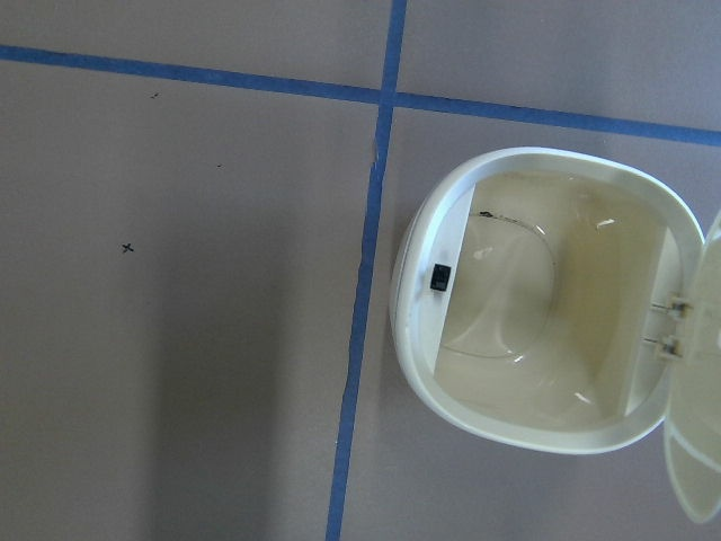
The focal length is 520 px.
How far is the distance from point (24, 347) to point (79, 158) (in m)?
0.138

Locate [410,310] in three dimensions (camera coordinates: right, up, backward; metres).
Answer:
(0.021, -0.018, -0.229)

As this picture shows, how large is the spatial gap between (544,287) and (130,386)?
0.975ft

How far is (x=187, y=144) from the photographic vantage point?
1.182 feet

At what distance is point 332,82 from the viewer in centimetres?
35.9

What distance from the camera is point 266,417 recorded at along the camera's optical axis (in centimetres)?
36.7

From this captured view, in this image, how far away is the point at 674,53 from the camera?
36.0 centimetres

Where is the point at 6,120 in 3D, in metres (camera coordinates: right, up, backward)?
(-0.246, 0.103, -0.359)

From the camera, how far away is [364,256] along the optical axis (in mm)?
364

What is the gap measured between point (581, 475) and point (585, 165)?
0.246 metres

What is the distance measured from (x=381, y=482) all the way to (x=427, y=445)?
0.138 feet

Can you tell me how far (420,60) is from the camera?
359mm

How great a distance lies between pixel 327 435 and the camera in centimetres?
36.8

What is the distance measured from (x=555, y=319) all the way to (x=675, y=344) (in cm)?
13.0

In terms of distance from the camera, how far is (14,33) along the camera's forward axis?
35.8cm

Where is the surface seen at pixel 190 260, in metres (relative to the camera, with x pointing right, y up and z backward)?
(-0.119, 0.005, -0.363)

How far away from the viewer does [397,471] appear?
14.52 inches

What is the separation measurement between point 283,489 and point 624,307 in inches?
10.06
